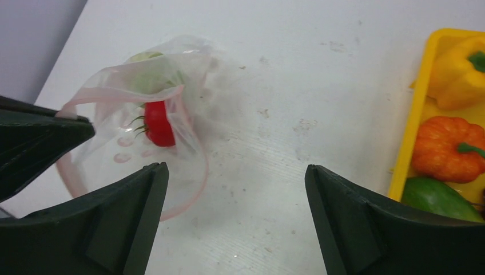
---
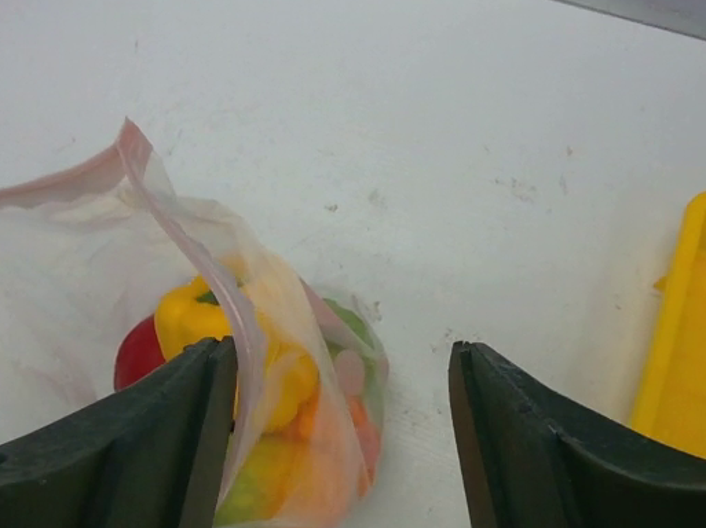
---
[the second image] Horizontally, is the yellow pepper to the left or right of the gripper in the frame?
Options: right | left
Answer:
left
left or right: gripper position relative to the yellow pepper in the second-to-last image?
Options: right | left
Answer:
left
